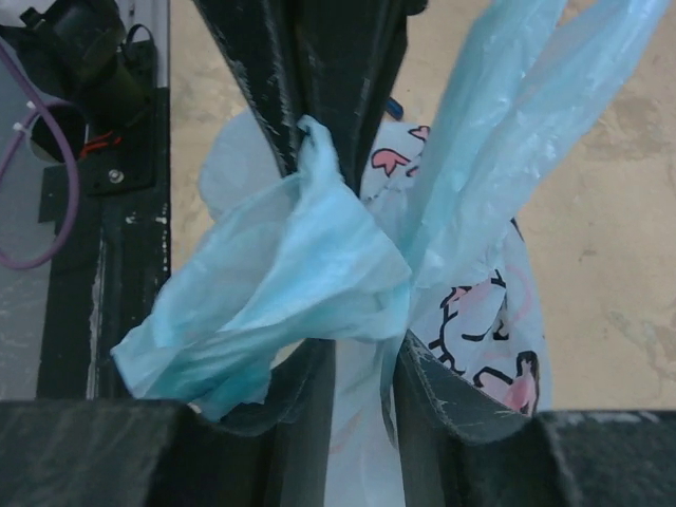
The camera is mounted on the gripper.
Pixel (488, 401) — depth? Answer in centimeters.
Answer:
Approximately 8.2 cm.
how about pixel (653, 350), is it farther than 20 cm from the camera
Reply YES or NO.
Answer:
YES
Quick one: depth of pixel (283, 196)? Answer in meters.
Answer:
It's about 0.104 m away.
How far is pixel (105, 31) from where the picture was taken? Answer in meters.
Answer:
Pixel (105, 31) sits about 0.408 m away.
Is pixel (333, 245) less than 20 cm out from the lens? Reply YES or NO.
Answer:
YES
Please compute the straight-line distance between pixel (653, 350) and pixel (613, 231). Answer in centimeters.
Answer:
My estimate is 10.5 cm.
